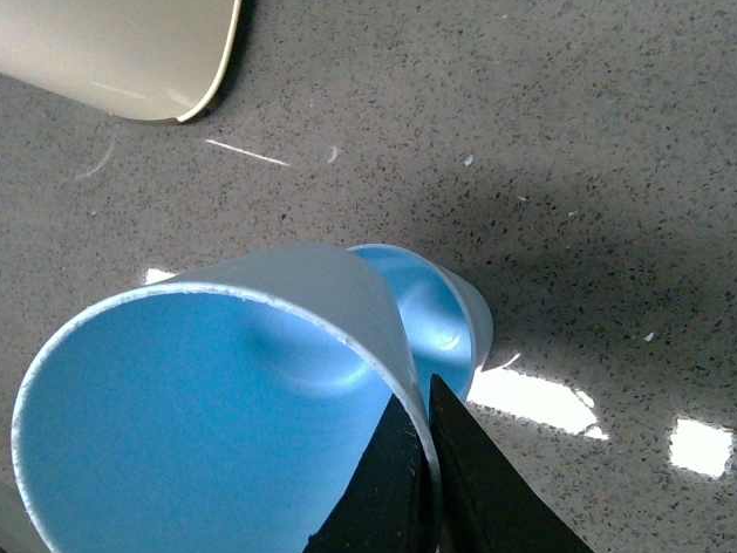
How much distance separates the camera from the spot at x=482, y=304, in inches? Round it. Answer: Around 9 inches.
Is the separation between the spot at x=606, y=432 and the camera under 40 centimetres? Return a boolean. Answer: true
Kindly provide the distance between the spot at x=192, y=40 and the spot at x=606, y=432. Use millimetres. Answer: approx 302 millimetres
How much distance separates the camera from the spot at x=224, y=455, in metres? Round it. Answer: Its depth is about 0.13 metres.
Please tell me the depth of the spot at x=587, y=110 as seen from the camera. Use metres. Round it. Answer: It's about 0.22 metres away.
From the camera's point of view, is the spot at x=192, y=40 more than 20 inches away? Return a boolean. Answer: false
